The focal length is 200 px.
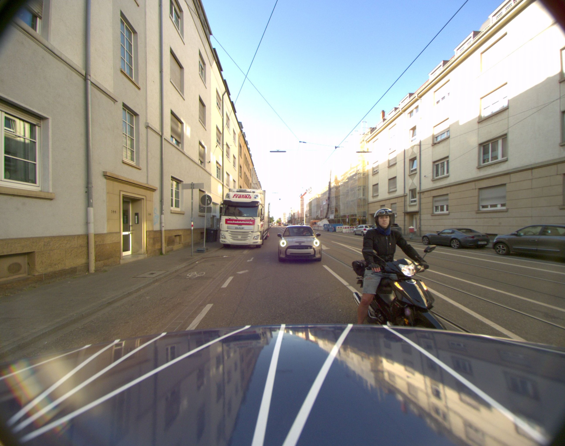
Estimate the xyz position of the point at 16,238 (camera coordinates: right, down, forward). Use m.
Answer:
(-5.46, 0.26, 4.06)

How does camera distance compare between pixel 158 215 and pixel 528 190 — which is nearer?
pixel 158 215

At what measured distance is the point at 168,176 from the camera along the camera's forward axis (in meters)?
9.80

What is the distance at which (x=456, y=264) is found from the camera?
7791 millimetres

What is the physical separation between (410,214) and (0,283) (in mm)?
26368

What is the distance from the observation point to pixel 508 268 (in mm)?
7203

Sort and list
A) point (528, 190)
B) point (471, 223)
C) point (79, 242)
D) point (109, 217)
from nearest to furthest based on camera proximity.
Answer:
point (79, 242)
point (109, 217)
point (528, 190)
point (471, 223)

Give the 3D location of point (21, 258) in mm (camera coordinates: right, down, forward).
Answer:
(-5401, 690, 4084)

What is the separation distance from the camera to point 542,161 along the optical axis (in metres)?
10.9

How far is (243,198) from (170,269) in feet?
19.4

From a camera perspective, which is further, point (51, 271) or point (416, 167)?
point (416, 167)

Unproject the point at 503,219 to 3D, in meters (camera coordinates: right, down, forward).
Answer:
(14.17, -0.35, 12.77)

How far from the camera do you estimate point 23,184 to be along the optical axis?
4.67 meters

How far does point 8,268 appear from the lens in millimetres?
4015

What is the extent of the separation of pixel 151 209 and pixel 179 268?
10.6ft

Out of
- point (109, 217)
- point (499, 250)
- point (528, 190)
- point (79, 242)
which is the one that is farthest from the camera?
point (528, 190)

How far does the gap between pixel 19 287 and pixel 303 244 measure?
7.12 metres

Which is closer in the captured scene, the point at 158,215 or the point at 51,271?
the point at 51,271

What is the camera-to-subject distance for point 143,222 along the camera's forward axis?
7918mm

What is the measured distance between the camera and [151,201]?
8.46m

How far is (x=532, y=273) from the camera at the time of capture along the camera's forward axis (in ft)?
21.0

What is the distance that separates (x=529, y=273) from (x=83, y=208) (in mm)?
13612

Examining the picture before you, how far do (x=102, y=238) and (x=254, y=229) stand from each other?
261 inches
